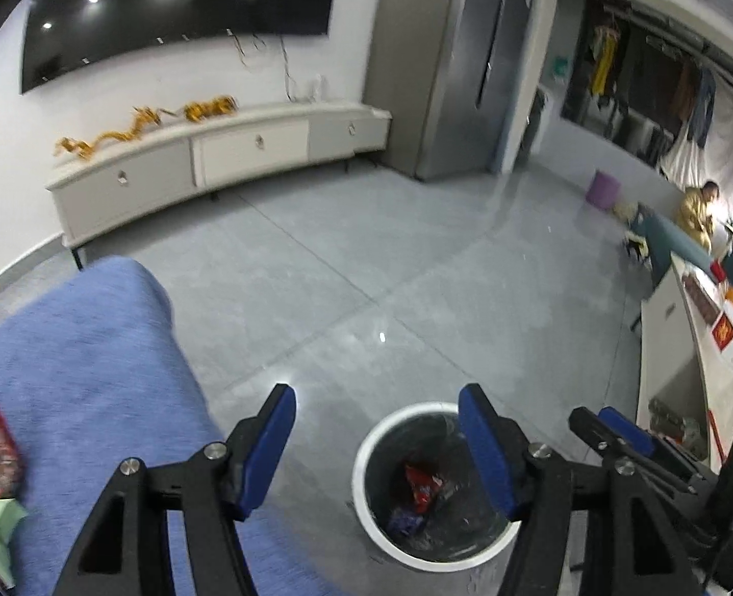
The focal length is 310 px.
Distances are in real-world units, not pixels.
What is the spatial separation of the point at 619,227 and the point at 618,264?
107.4 cm

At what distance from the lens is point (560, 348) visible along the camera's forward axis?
0.91 meters

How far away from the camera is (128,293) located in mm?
242

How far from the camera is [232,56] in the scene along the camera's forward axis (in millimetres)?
1053

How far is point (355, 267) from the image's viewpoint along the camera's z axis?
107.9 centimetres

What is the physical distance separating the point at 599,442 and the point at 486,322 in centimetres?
86.2

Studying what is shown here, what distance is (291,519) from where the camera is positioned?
0.48m

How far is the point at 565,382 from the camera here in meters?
0.81

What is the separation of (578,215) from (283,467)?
2.57m

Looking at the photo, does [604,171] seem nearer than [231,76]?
No

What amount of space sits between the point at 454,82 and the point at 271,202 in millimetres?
1168

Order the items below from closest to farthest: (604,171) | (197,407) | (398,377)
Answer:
1. (197,407)
2. (398,377)
3. (604,171)

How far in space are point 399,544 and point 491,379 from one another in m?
0.52

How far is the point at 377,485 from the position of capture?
17.21 inches

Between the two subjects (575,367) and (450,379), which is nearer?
(450,379)

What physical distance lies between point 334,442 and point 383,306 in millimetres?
451

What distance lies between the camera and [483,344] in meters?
0.89

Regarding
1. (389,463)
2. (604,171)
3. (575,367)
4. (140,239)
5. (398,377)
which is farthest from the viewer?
(604,171)

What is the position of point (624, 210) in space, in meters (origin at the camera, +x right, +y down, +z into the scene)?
(2.714, -0.956, 2.382)

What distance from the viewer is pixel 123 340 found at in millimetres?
205

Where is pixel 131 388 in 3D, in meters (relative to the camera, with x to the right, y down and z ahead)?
(-0.177, 0.065, 0.178)

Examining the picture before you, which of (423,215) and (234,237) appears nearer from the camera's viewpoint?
(234,237)

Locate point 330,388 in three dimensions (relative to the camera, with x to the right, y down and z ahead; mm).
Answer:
(-86, 212, 717)
